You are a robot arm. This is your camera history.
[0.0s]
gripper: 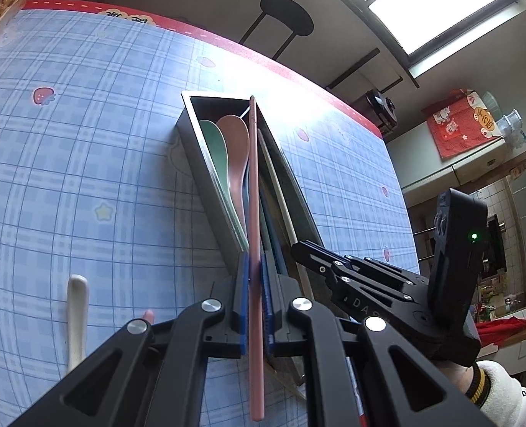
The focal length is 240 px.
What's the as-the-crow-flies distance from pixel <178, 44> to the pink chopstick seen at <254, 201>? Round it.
28 centimetres

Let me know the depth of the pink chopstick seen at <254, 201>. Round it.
16 centimetres

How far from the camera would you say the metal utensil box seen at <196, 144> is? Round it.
20 centimetres

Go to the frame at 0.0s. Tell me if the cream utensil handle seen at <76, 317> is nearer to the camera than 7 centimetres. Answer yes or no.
no

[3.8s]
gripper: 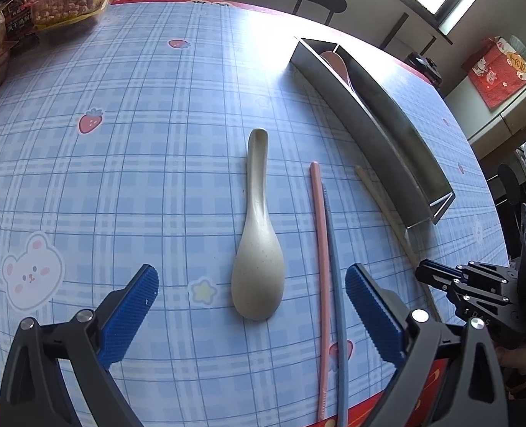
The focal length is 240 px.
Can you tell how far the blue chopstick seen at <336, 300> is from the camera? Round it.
17 centimetres

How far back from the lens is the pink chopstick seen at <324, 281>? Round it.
17 centimetres

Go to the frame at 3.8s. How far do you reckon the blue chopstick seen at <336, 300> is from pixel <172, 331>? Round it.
12 centimetres

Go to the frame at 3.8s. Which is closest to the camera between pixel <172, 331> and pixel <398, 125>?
pixel <172, 331>

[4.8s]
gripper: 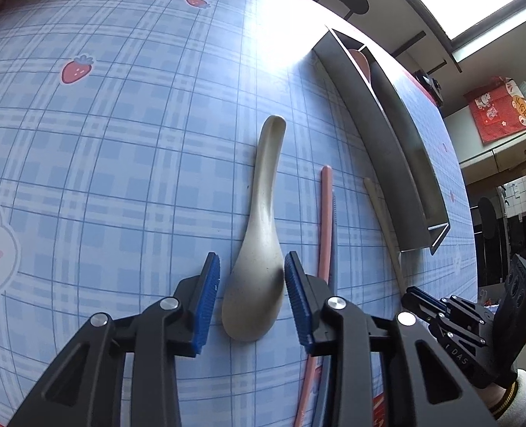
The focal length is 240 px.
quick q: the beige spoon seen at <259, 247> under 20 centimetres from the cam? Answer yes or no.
yes

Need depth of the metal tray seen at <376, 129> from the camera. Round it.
22 centimetres

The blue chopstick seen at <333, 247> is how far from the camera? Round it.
17 centimetres

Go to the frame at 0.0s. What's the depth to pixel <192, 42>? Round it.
28 centimetres

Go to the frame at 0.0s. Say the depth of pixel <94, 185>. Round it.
16 centimetres

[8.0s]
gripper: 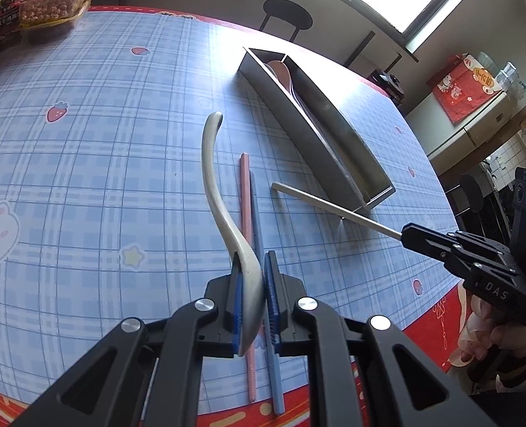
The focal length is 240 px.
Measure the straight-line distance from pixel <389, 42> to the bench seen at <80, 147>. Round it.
179 centimetres

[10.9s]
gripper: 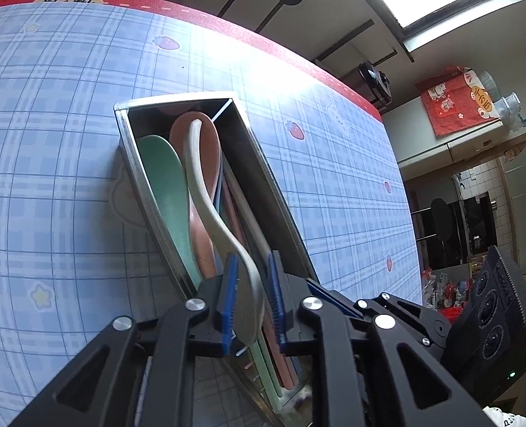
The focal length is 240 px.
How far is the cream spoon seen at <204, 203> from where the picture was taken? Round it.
13 centimetres

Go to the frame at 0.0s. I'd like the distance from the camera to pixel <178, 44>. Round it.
26 centimetres

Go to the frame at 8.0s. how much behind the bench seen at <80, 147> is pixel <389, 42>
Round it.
96 centimetres

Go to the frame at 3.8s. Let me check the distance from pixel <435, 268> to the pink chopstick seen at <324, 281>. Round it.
13 centimetres

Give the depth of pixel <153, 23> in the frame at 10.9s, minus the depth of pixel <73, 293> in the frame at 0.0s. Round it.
6 centimetres

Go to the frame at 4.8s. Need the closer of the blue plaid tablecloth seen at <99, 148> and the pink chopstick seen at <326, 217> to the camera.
the blue plaid tablecloth

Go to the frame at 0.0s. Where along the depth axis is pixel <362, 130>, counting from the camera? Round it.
54 centimetres

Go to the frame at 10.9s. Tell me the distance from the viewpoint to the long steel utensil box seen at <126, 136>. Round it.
11 centimetres

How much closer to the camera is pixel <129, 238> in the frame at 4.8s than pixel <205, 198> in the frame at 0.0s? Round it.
10 centimetres

